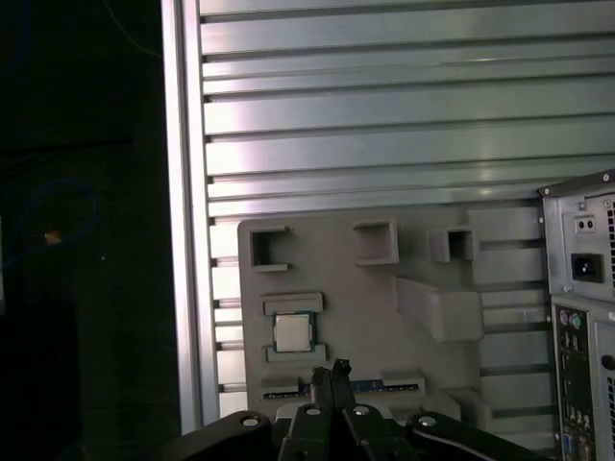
From the viewpoint of this photo, point (x=399, y=226) is 36.3 cm away.
The depth of point (x=400, y=230) is 36.3 cm.
The range from the camera to point (x=597, y=252) is 31.2 cm.
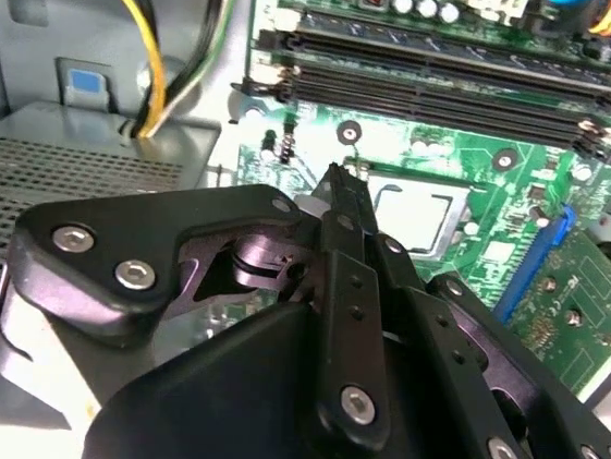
From the viewpoint of this photo, point (x=529, y=181) is 20.8 cm away.
The depth of point (x=217, y=57) is 18.6 cm.
The range from the camera to point (x=455, y=366) is 8.3 cm.
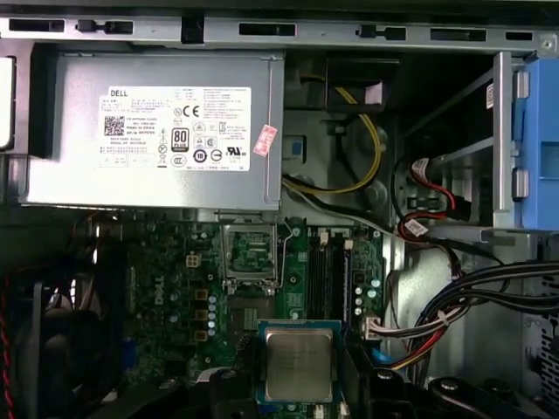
From the viewpoint of this photo, point (x=492, y=136) is 18.0 cm away.
The depth of point (x=458, y=98) is 21.6 cm.
The range from the camera to point (x=362, y=319) is 30.0 cm.
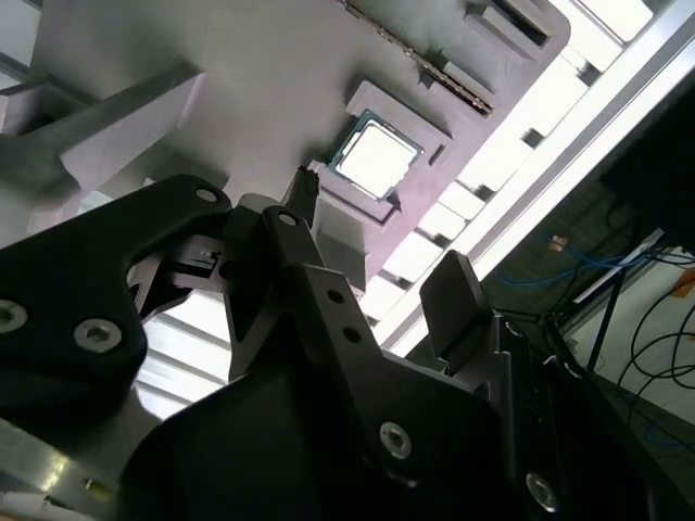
From the viewpoint of this photo, point (x=456, y=214) is 26.5 cm away.
The depth of point (x=325, y=115) is 22.6 cm.
The range from the camera to point (x=671, y=145) is 100.8 cm.
